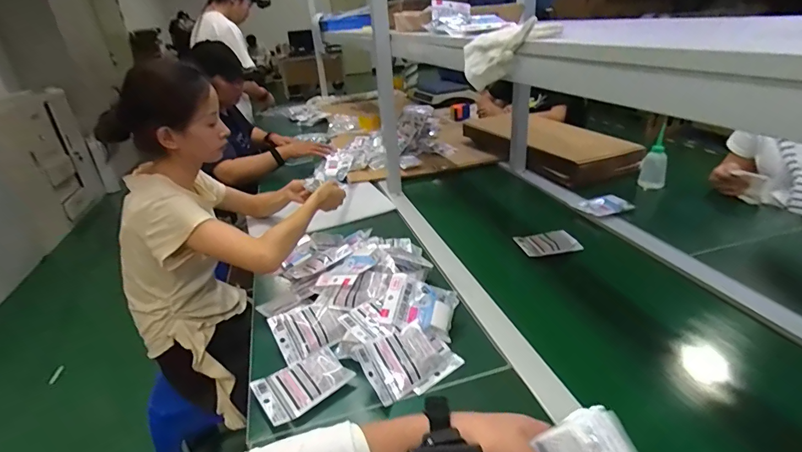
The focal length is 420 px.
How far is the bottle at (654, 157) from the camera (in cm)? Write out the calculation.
Opposite edges: (665, 117), (657, 189)
True span ~ 21.2 cm
Apparent span = sqrt((665 - 657)**2 + (189 - 117)**2) = 72 px
Distance from the camera = focal length * true span / apparent span = 420 * 21.2 / 72 = 123.7 cm
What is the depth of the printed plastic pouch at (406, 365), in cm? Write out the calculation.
Opposite edges: (371, 385), (443, 342)
True span ~ 13.1 cm
Apparent span = sqrt((443 - 371)**2 + (385 - 342)**2) = 84 px
Distance from the camera = focal length * true span / apparent span = 420 * 13.1 / 84 = 65.5 cm
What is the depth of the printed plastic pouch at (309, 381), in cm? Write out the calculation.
Opposite edges: (266, 414), (354, 371)
True span ~ 15.0 cm
Apparent span = sqrt((354 - 266)**2 + (414 - 371)**2) = 98 px
Distance from the camera = focal length * true span / apparent span = 420 * 15.0 / 98 = 64.3 cm
